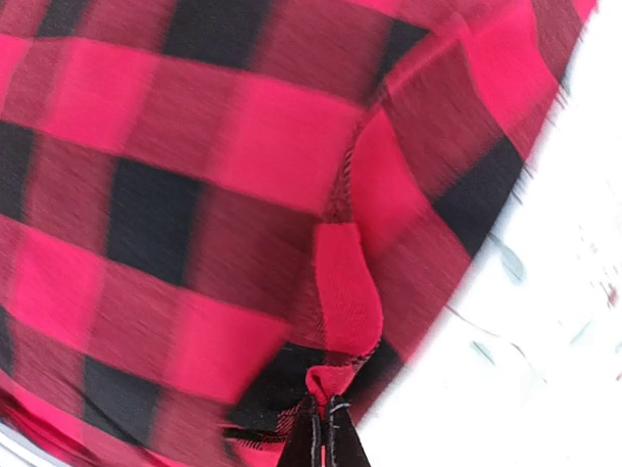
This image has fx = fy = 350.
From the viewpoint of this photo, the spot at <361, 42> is 11.4 centimeters away.
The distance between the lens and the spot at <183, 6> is 10.9 centimeters.
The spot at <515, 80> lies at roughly 11.7 centimeters from the camera.
